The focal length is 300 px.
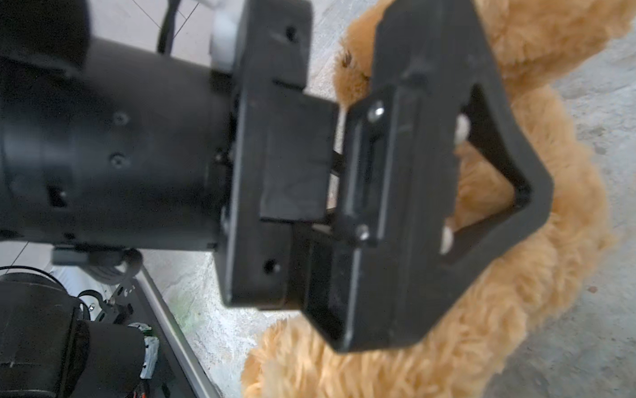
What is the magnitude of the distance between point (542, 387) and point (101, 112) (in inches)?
8.60

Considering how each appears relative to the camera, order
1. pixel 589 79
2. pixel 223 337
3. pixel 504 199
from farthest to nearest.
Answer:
pixel 223 337, pixel 589 79, pixel 504 199

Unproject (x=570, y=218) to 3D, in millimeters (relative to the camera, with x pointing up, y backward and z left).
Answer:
(-8, -116, -100)

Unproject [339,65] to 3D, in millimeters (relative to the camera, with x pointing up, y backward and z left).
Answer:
(46, -117, -8)

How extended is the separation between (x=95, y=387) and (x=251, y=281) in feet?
0.906

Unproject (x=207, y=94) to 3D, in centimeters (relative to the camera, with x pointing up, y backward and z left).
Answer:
(2.5, -8.4, 2.9)

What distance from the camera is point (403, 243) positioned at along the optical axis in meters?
0.065

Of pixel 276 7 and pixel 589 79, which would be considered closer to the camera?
pixel 276 7

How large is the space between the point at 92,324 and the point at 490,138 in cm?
32.9

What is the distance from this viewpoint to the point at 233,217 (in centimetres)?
6.8

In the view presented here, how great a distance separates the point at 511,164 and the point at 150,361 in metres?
0.324

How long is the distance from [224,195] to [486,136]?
0.075 meters

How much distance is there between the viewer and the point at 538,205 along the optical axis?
0.309 feet

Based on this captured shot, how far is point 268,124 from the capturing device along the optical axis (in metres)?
0.071

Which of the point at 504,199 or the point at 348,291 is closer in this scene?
the point at 348,291

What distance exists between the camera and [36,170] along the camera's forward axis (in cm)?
7.1

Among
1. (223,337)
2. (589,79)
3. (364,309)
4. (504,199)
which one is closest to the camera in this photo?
(364,309)

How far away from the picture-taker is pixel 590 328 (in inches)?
5.96

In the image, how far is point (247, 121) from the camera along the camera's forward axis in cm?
6.8

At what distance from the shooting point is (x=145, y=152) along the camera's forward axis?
77 mm

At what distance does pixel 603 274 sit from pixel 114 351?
0.360 meters

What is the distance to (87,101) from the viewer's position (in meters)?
0.074
